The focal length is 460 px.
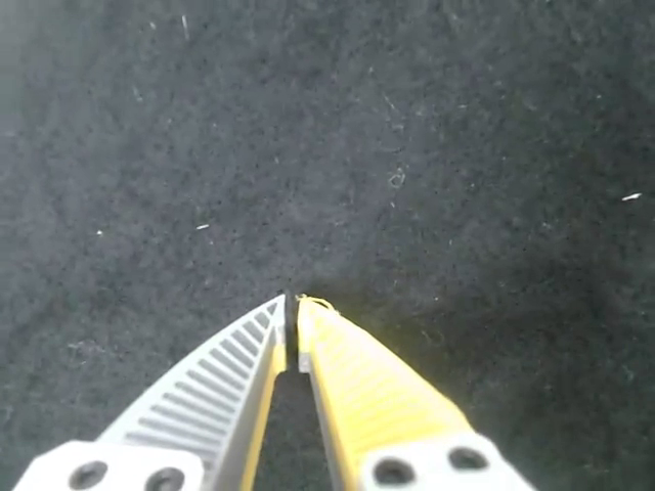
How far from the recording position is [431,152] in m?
0.127

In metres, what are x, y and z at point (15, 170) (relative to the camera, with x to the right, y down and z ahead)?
(-0.080, -0.019, 0.125)

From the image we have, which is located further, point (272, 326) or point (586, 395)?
point (586, 395)

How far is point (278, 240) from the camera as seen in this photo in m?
0.129

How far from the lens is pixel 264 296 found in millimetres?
131

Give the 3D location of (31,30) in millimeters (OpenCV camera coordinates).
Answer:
(-73, -54, 119)

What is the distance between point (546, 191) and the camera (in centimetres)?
12.9

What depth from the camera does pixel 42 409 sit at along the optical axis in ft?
0.439

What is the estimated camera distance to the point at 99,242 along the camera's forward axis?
0.418ft

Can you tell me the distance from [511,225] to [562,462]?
75mm

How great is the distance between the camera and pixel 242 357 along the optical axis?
104 millimetres

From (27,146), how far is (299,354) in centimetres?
9.0

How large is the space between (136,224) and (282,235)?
0.040 m

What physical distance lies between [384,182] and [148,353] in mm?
82

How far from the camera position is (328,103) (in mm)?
124

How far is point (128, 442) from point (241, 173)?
7.1 centimetres

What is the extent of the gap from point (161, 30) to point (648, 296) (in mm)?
153

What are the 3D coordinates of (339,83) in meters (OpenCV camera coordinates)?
(0.006, -0.041, 0.123)

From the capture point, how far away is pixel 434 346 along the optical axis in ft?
0.439
